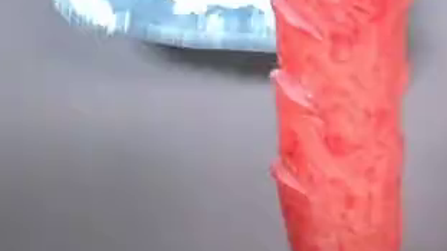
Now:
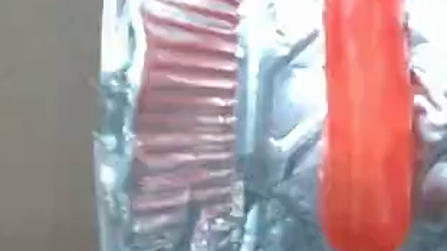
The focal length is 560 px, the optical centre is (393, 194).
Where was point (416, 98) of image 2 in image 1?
out of view
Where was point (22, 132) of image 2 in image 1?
out of view
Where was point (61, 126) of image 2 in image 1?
out of view
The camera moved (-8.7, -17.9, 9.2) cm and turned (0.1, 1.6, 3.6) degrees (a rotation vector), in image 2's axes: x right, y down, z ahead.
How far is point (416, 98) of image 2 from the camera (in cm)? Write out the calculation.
In image 1: out of view, so can't triangulate
Depth by eye ≈ 18.3 cm
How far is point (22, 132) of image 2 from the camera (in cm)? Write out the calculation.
In image 1: out of view, so can't triangulate
Depth by eye ≈ 19.4 cm
